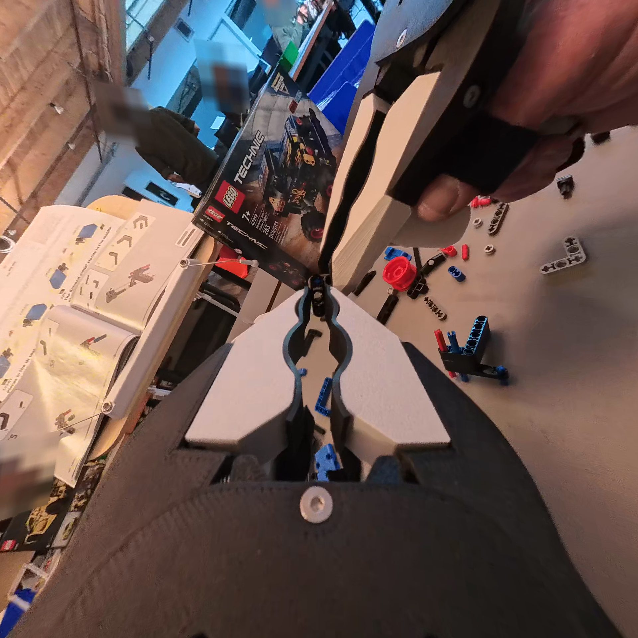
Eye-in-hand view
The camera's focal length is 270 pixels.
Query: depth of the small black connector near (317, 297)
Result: ~140 millimetres
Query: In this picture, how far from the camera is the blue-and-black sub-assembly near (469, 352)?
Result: ~179 millimetres
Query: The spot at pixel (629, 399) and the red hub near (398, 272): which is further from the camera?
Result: the red hub near (398, 272)
